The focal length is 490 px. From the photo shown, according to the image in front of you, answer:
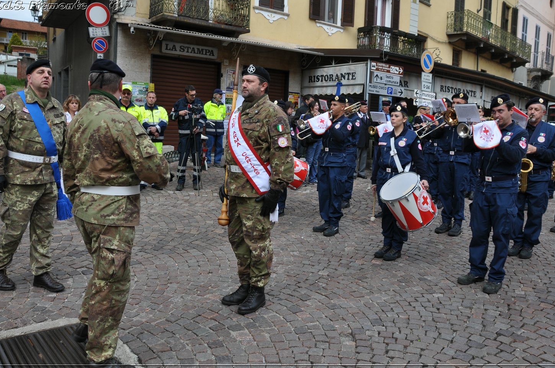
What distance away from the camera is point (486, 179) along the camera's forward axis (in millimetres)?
5407

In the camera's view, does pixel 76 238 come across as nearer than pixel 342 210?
Yes

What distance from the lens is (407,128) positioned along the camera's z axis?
658 centimetres

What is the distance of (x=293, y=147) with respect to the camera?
10175 mm

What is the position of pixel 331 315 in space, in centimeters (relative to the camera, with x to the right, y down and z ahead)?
(51, 122, 455)

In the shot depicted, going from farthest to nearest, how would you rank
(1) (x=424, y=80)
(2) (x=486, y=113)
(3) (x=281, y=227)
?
(2) (x=486, y=113) → (1) (x=424, y=80) → (3) (x=281, y=227)

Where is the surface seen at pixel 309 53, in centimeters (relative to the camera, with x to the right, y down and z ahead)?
(116, -479, 1787)

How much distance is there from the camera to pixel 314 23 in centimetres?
1877

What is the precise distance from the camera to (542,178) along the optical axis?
7069 millimetres

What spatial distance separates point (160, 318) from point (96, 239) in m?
1.28

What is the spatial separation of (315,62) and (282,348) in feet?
52.5

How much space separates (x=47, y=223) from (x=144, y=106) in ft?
18.4

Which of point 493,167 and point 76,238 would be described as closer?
point 493,167

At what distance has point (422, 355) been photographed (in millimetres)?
3865

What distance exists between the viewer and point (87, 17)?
993cm

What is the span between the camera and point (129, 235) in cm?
341

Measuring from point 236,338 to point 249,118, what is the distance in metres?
1.95

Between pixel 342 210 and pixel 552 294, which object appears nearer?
pixel 552 294

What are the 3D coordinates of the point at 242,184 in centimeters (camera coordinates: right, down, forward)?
(-32, 1, 449)

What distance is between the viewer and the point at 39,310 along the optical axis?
4.42 m

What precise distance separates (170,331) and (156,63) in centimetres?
1304

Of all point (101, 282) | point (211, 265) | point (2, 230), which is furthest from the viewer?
point (211, 265)

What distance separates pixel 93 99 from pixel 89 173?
540mm
